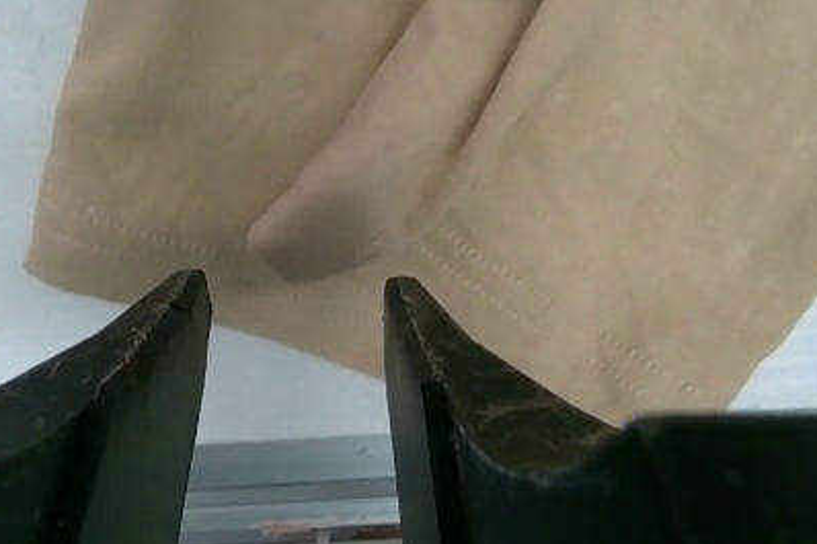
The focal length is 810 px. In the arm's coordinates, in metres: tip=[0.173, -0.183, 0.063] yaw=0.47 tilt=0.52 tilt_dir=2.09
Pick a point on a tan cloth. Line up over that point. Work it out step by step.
Tan cloth: at (575, 15)
Going straight down, the gripper lands at: (305, 208)
Gap right in the picture ≈ 0.059 m
Gap up in the picture ≈ 0.044 m
Picture right, in the arm's axes = (cos(yaw), sin(yaw)) = (cos(0.47), sin(0.47)) = (0.892, 0.453)
Picture up, in the arm's axes = (-sin(yaw), cos(yaw)) = (-0.453, 0.892)
Move = gap right · picture right + gap up · picture up = 0.059 · (0.892, 0.453) + 0.044 · (-0.453, 0.892) = (0.033, 0.066) m
Goal = tip + move = (0.173, -0.183) + (0.033, 0.066) = (0.206, -0.117) m
Length of the move = √(0.033² + 0.066²) = 0.074 m
Lined up already (within 0.02 m)? 0.074 ≥ 0.02, so no
